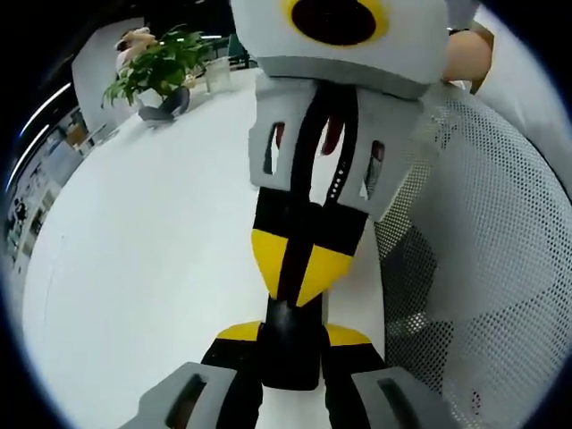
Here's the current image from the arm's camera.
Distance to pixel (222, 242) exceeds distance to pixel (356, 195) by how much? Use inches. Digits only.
3.3
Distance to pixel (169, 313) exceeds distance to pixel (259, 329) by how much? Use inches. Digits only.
1.3
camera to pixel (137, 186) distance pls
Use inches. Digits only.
8.9
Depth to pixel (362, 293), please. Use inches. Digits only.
5.6
